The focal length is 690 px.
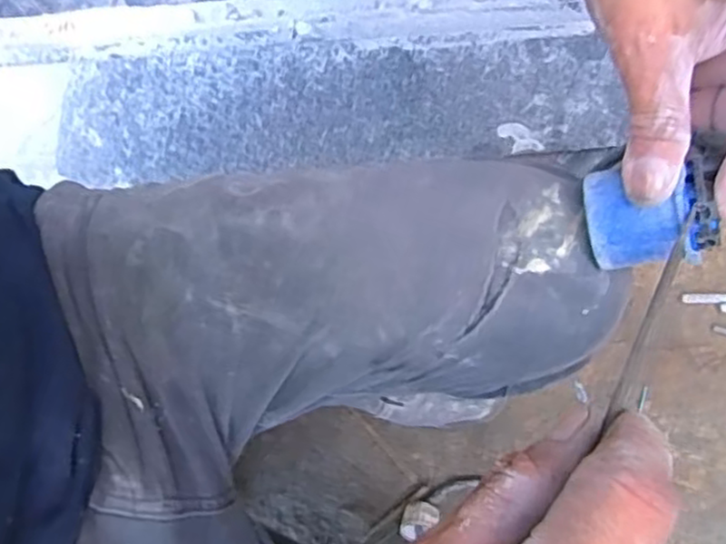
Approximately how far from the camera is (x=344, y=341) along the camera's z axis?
1.103 feet

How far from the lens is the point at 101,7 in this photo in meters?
0.821

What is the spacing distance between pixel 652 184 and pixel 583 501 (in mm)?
150

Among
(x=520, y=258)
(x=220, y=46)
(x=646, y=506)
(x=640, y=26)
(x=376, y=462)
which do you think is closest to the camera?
(x=646, y=506)

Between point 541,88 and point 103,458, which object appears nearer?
point 103,458

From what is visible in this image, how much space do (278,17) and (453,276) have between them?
61.6cm

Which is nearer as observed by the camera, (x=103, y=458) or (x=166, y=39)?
(x=103, y=458)

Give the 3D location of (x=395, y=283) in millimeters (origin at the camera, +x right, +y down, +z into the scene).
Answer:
(15, 5, 318)

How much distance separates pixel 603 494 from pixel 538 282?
15.0 centimetres

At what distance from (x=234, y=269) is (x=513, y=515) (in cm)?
20.6

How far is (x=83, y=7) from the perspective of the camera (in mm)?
822

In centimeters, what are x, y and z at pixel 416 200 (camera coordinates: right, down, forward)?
(2.6, -3.4, 32.7)

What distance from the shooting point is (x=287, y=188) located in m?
0.360

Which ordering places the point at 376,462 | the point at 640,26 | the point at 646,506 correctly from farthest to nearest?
the point at 376,462 > the point at 640,26 > the point at 646,506

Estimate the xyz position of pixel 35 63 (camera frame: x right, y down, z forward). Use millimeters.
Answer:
(-371, -238, 810)

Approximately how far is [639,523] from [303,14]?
0.774 meters

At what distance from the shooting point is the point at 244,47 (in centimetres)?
80.4

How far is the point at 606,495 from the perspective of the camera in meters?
0.158

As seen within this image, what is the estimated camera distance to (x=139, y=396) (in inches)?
15.24

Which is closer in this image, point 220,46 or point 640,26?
point 640,26

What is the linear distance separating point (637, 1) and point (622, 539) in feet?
0.646

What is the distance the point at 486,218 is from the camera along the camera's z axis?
1.011 feet

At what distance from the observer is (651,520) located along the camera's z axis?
15.4 cm
